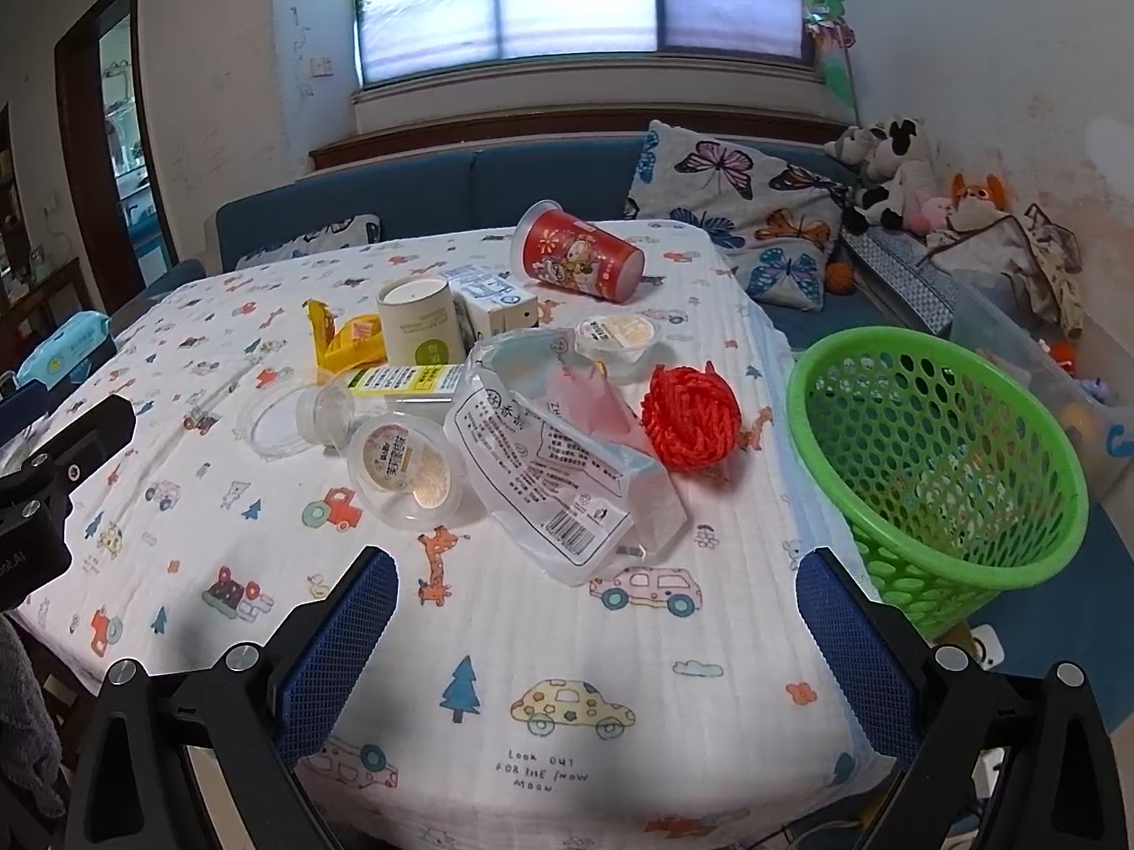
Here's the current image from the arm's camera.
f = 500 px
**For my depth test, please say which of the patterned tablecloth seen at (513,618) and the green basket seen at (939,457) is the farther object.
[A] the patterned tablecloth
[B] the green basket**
[B] the green basket

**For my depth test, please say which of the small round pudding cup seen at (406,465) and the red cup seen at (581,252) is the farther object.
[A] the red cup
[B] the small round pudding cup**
[A] the red cup

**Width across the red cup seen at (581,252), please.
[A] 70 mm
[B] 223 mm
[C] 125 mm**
[A] 70 mm

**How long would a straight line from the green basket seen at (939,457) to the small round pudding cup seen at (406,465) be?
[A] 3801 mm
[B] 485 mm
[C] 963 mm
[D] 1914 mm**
[B] 485 mm

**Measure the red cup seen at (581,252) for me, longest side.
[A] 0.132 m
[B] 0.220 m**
[A] 0.132 m

